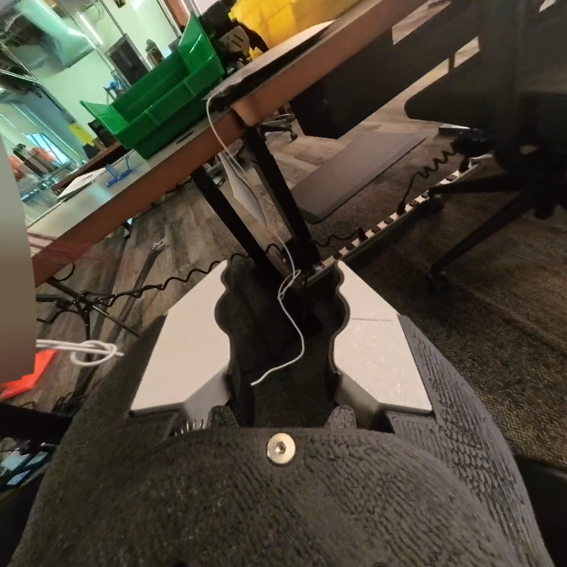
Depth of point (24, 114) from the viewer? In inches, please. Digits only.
185.5
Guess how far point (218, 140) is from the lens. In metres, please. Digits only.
0.334
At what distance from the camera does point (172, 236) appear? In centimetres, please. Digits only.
210.7
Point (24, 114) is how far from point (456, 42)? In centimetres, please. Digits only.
751.4
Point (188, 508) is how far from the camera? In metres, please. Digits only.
0.042
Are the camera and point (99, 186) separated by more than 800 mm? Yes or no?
No.
